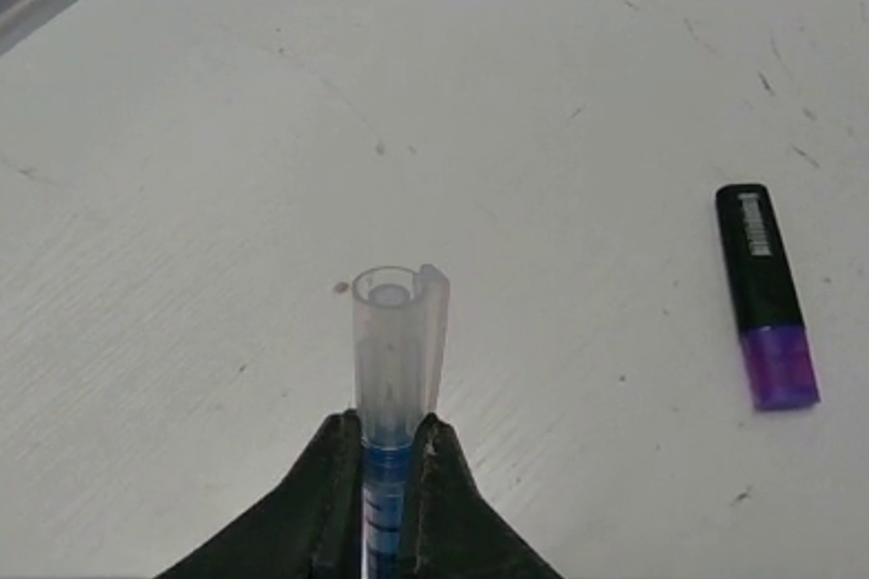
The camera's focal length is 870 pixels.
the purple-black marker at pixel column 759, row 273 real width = 26 mm
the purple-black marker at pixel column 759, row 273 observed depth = 374 mm
